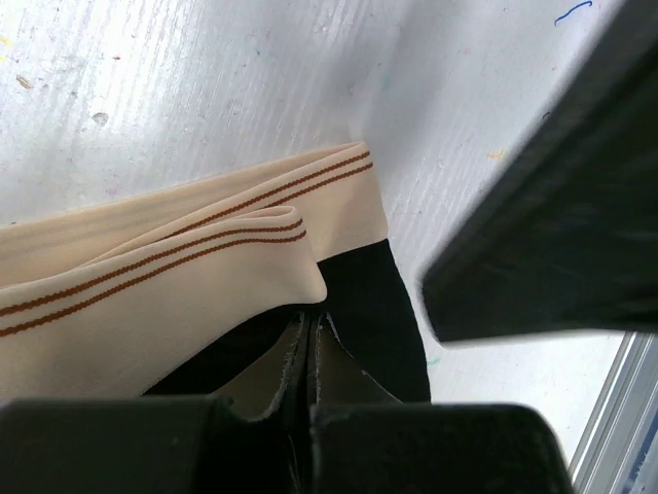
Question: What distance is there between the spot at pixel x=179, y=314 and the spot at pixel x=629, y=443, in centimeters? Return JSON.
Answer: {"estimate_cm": 30.2}

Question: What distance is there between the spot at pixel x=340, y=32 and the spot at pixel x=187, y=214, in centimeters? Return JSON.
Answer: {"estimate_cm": 7.9}

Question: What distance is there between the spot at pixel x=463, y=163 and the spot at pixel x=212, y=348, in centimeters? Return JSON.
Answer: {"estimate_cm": 12.1}

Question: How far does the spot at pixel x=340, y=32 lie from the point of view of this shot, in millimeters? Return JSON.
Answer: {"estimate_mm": 134}

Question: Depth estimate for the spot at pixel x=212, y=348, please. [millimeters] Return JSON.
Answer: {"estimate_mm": 132}

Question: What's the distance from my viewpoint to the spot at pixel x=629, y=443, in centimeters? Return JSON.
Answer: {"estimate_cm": 26.5}

